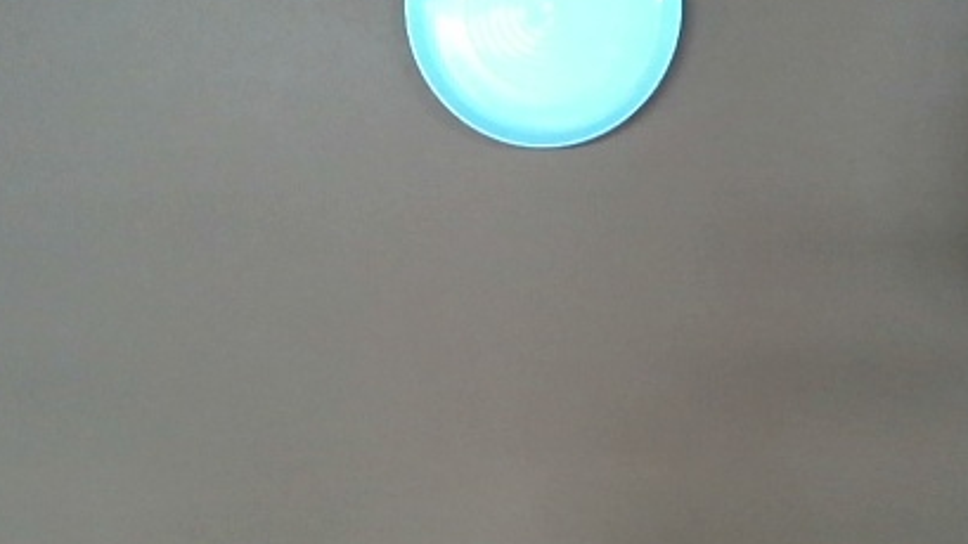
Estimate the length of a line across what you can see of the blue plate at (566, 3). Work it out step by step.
Actual size ≈ 18.5 cm
Endpoints: (405, 3), (680, 3)
Size in the image = 680 - 405 = 275 px
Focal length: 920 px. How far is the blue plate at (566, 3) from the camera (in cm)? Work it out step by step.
Depth = focal length · actual size / size in the image = 920 · 18.5 / 275 = 61.9 cm
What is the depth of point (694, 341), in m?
0.67
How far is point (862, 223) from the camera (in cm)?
64.8
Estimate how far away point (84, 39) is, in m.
0.65
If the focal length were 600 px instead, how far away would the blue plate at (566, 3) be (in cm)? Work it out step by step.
Depth = focal length · actual size / size in the image = 600 · 18.5 / 275 = 40.4 cm
